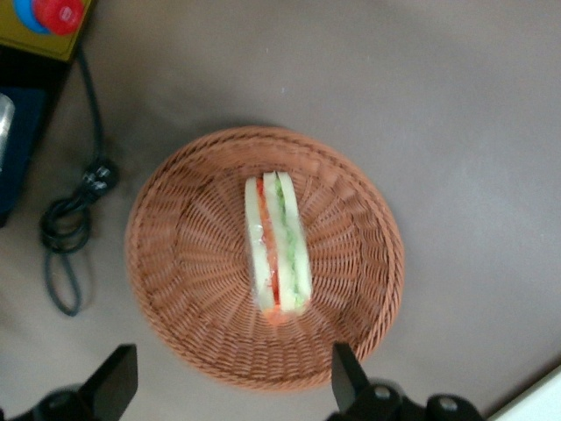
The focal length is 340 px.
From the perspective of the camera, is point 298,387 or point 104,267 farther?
point 104,267

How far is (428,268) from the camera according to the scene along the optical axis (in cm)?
38.4

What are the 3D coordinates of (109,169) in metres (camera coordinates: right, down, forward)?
(-0.190, -0.049, 0.370)

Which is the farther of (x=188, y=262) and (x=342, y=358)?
(x=188, y=262)

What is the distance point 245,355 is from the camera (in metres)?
0.396

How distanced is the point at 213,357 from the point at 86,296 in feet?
0.649

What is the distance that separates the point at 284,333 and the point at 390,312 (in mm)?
128

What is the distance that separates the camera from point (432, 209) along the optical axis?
36.9 centimetres

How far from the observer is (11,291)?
46.1cm

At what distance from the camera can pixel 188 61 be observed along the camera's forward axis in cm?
36.6

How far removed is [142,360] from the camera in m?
0.461

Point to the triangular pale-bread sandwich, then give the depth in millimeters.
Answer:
(276, 246), 307 millimeters

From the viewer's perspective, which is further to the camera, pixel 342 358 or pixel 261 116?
pixel 261 116

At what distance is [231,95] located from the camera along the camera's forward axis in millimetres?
368

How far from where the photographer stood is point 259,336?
406 mm

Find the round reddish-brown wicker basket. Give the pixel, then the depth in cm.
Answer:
(167, 264), 39.2 cm

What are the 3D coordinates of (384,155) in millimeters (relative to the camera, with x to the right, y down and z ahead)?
(108, -63, 363)

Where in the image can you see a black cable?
[65, 237]

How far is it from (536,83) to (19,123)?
0.513 meters

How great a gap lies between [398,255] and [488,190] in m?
0.126
